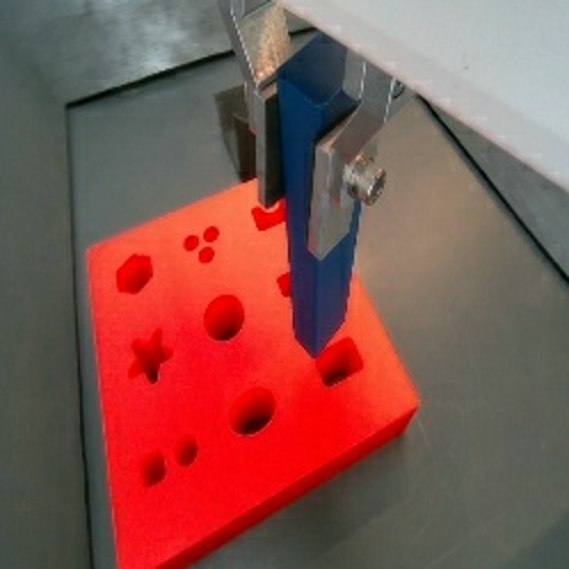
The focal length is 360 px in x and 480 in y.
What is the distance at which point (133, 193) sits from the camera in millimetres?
451

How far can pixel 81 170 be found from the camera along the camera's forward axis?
471 millimetres

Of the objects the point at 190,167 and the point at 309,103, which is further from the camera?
the point at 190,167

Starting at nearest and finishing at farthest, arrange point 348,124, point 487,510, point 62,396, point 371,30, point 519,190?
point 371,30 < point 348,124 < point 487,510 < point 62,396 < point 519,190

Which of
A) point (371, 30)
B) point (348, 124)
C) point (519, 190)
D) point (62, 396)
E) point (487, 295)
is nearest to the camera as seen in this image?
point (371, 30)

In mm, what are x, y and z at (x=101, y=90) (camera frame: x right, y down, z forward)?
(-278, -222, 535)

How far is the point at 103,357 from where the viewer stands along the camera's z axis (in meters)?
0.29

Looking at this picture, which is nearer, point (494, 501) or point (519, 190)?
point (494, 501)

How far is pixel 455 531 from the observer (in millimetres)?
281

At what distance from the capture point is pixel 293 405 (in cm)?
27.6

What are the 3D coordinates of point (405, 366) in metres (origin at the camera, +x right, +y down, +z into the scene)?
(0.115, 0.059, 0.343)

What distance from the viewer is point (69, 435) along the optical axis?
302 mm

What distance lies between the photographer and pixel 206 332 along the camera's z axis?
1.004 ft

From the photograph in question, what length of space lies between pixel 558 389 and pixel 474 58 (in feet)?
1.18

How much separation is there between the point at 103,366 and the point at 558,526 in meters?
0.38

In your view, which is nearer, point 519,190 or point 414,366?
point 414,366

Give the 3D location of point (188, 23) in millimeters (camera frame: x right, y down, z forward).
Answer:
(-152, -309, 559)

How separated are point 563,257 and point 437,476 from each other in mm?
238

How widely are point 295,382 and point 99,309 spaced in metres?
0.18

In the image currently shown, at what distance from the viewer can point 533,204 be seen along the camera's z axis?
1.342ft

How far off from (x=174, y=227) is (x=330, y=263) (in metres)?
0.23

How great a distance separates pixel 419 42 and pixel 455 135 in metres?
0.47

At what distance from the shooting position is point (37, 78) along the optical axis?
50.5 cm
